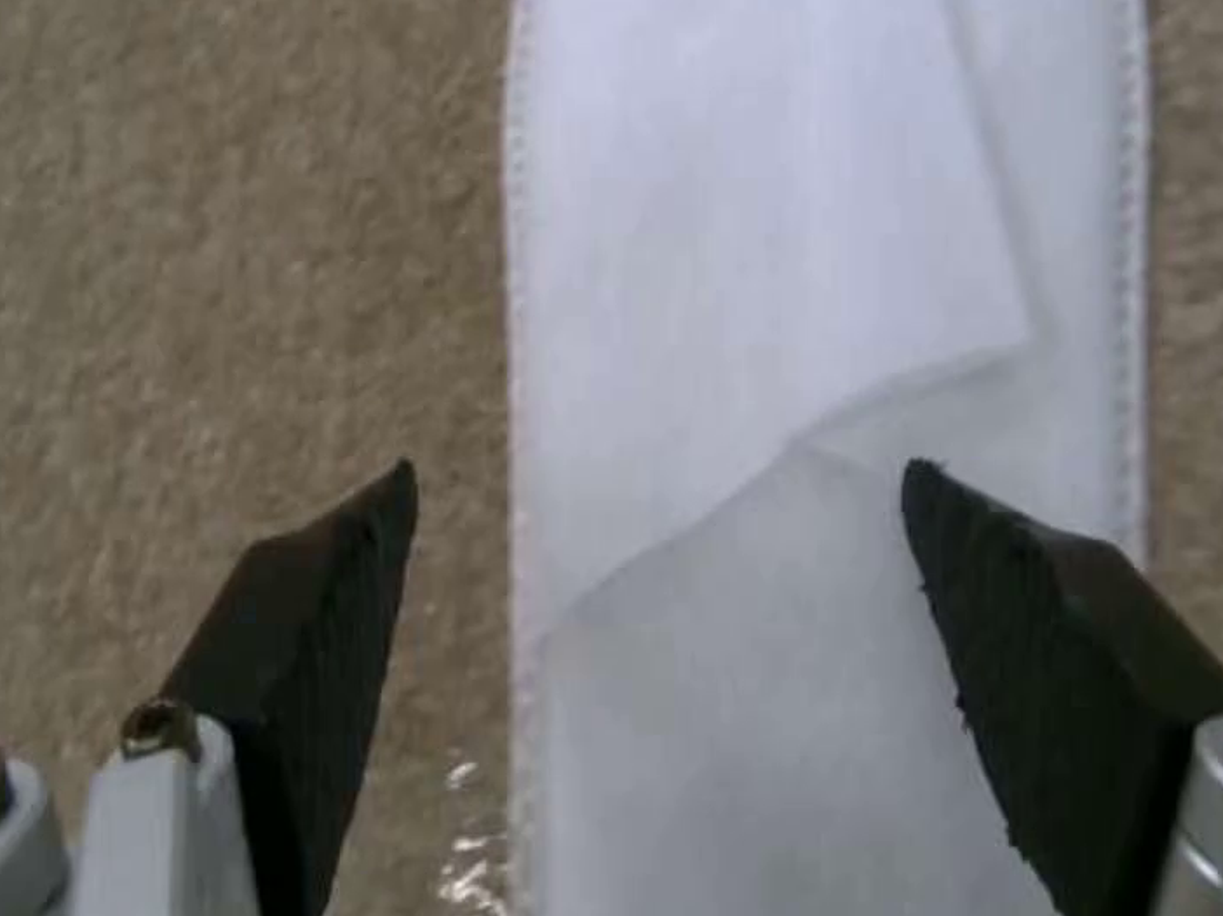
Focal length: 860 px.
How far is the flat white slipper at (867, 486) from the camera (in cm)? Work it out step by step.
Real size ≈ 10.5 cm
Edges: (511, 486), (1145, 486)
Size in the image = 1145 − 511 = 634 px
Depth = focal length × real size / size in the image = 860 × 10.5 / 634 = 14.2 cm
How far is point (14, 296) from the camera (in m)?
0.192
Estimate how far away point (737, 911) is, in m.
0.130
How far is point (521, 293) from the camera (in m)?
0.164
